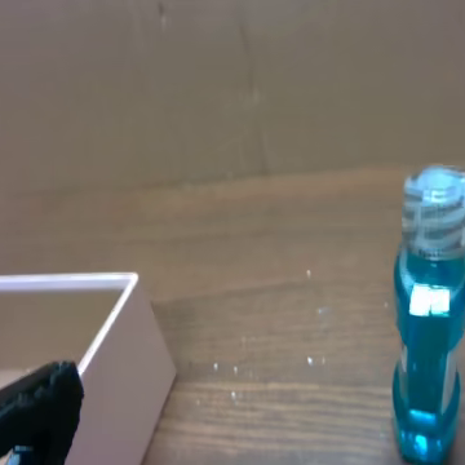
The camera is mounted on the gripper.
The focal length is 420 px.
how far away is the bottle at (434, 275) from the camera in this shot
A rough figure will do.
=> 198 millimeters
left or right of the jaws: the bottle
=> right
